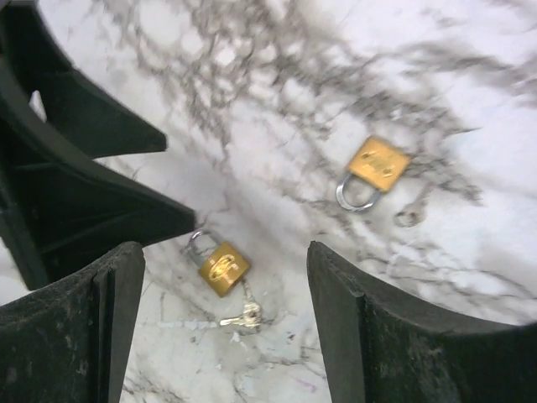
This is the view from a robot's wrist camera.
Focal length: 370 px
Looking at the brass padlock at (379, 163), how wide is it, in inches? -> Looks like 1.4 inches.
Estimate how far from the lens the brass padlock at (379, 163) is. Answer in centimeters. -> It's about 27.8 centimeters away.
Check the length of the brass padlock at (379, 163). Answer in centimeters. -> Probably 5.9 centimeters.
